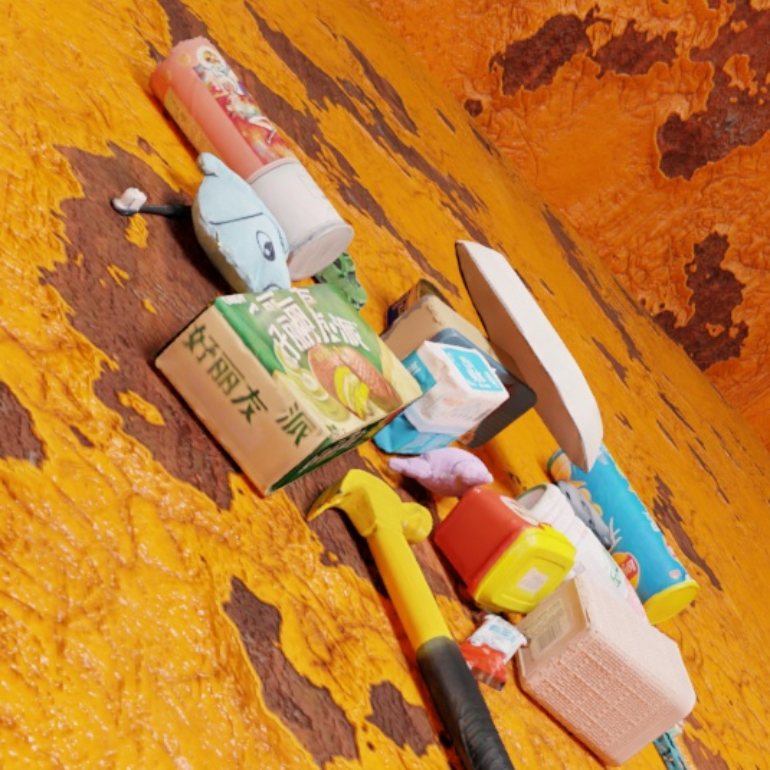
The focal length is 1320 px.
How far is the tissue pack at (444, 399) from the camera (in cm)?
109.6
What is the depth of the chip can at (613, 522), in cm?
140.9
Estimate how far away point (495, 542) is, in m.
0.982
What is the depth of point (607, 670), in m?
0.964
